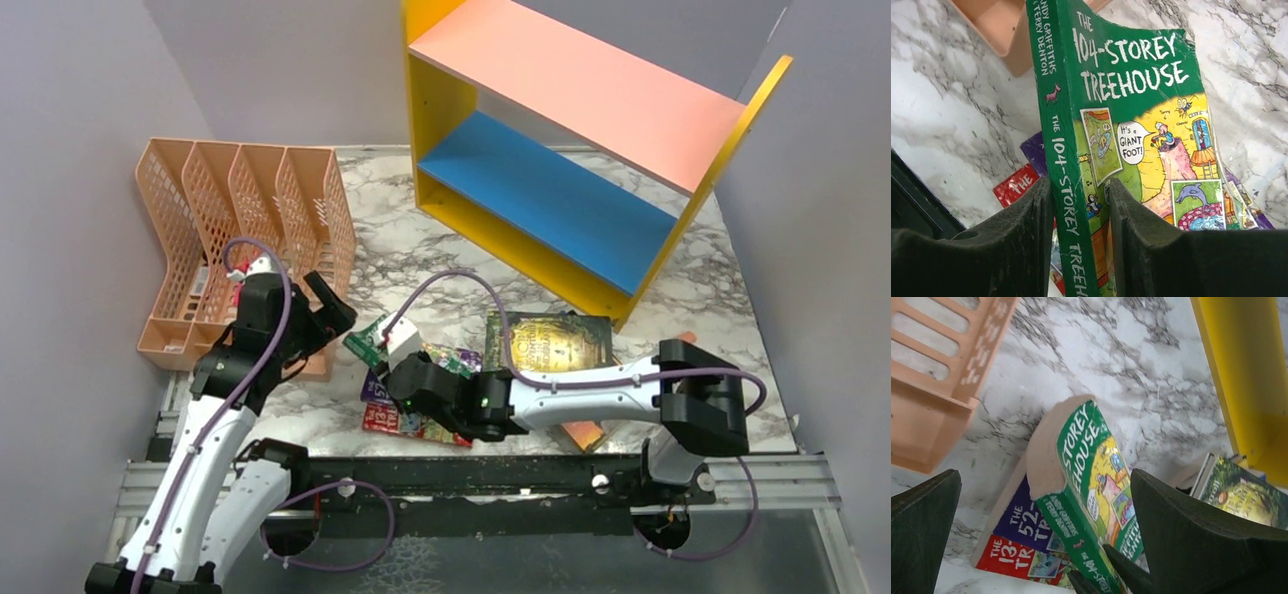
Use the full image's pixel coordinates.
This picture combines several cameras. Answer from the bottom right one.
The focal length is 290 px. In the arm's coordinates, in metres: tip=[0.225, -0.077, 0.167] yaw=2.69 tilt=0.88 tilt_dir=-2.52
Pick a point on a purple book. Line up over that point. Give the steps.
Purple book: pixel (1023, 518)
Spot straight below the gripper: (969, 440)
Gap right in the image ≈ 0.038 m
Gap up in the image ≈ -0.074 m
Image right, in the arm's axes = (cos(yaw), sin(yaw)) = (cos(2.69), sin(2.69)) = (-0.900, 0.436)
Image up, in the arm's axes = (-sin(yaw), cos(yaw)) = (-0.436, -0.900)
Move = gap right × image right + gap up × image up = 0.038 × (-0.900, 0.436) + (-0.074) × (-0.436, -0.900) = (-0.002, 0.083) m
New position = tip + move = (0.225, -0.077) + (-0.002, 0.083) = (0.223, 0.006) m
Length of the move = √((-0.002)² + 0.083²) = 0.083 m
Lined up before the move (within 0.02 m)? 0.083 ≥ 0.02, so no
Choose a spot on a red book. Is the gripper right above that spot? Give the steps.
Red book: pixel (1007, 561)
Spot straight below the gripper: (969, 440)
Gap right in the image ≈ 0.031 m
Gap up in the image ≈ -0.130 m
Image right, in the arm's axes = (cos(yaw), sin(yaw)) = (cos(2.69), sin(2.69)) = (-0.900, 0.436)
Image up, in the arm's axes = (-sin(yaw), cos(yaw)) = (-0.436, -0.900)
Move = gap right × image right + gap up × image up = 0.031 × (-0.900, 0.436) + (-0.130) × (-0.436, -0.900) = (0.029, 0.131) m
New position = tip + move = (0.225, -0.077) + (0.029, 0.131) = (0.254, 0.054) m
Length of the move = √(0.029² + 0.131²) = 0.134 m
Lined up (within 0.02 m)? 0.134 ≥ 0.02, so no
